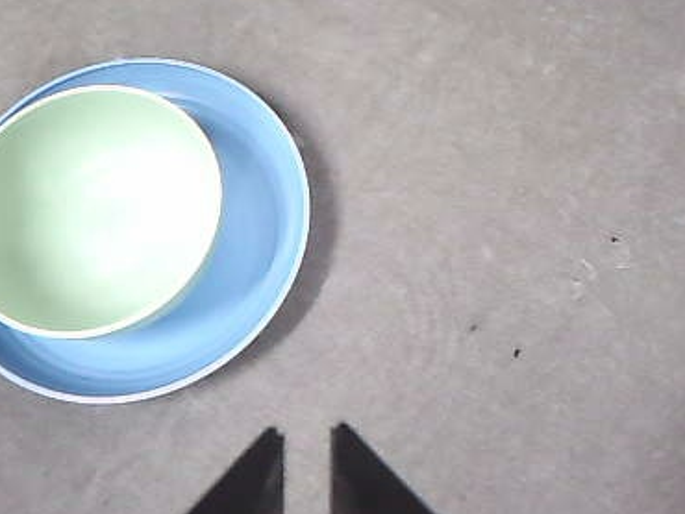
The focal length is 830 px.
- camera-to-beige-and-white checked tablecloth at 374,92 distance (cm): Not in frame
